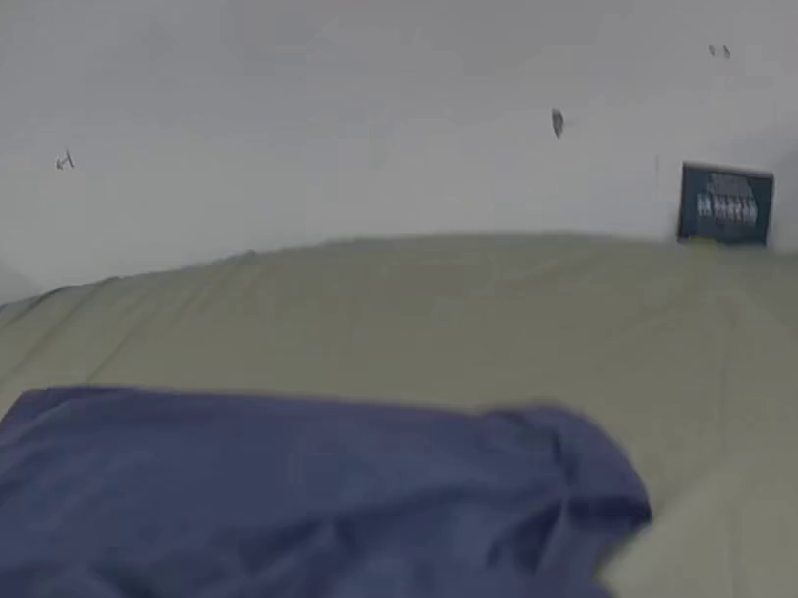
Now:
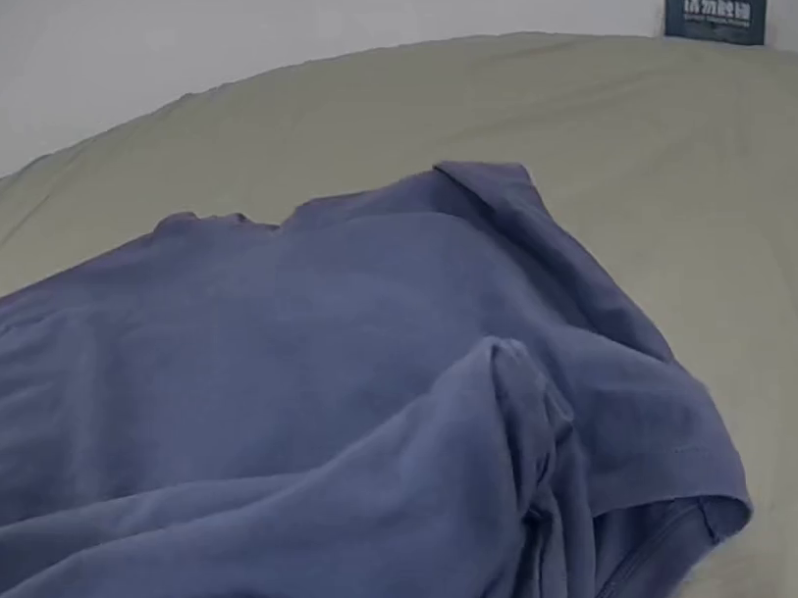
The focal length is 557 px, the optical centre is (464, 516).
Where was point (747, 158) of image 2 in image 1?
[725, 419]
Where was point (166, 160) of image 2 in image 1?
[242, 342]
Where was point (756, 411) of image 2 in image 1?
out of view
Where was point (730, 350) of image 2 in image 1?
out of view
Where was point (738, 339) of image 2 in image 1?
out of view
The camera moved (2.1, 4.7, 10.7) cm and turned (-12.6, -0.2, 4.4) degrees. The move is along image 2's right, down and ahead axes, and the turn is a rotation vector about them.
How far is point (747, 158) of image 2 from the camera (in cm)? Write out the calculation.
Same point in image 1: (725, 419)
Lens distortion: too large to triangulate
Depth ≈ 28.0 cm
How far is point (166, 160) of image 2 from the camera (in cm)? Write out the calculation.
Same point in image 1: (242, 342)
Lens distortion: too large to triangulate
Depth ≈ 41.5 cm
